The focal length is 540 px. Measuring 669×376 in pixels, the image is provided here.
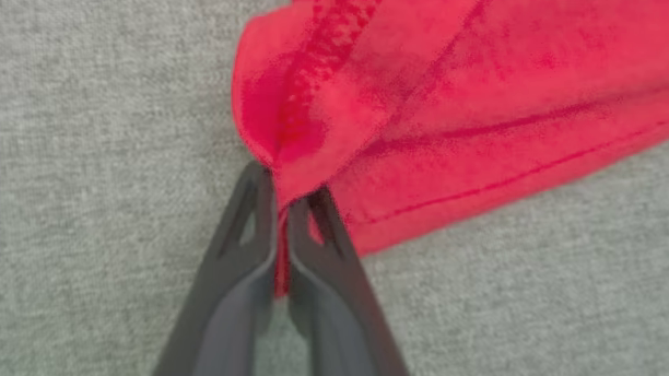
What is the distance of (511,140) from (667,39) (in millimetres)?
46

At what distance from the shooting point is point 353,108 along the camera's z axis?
0.095m

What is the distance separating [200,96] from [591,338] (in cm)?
9.2

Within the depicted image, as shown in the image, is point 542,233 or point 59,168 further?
point 542,233

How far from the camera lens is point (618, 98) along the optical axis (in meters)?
0.124

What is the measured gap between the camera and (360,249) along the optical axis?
0.105m

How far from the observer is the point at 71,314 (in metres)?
0.092

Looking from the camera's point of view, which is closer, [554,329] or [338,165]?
[338,165]

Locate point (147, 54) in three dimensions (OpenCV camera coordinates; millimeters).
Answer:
(-37, -26, 100)

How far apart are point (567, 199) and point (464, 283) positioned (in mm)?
30

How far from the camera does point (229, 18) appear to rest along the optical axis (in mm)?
105

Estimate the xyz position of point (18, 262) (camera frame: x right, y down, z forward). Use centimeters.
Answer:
(-5.7, 1.4, 9.1)

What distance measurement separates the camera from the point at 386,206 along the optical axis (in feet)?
0.353

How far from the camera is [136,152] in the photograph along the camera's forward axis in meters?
0.098

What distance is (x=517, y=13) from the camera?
11.8cm

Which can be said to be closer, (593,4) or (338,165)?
(338,165)

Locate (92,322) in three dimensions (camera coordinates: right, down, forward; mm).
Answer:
(-43, 24, 93)

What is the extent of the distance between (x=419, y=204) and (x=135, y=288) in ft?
0.186

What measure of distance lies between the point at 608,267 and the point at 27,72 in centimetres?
12.3

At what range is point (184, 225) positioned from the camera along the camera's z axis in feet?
0.323
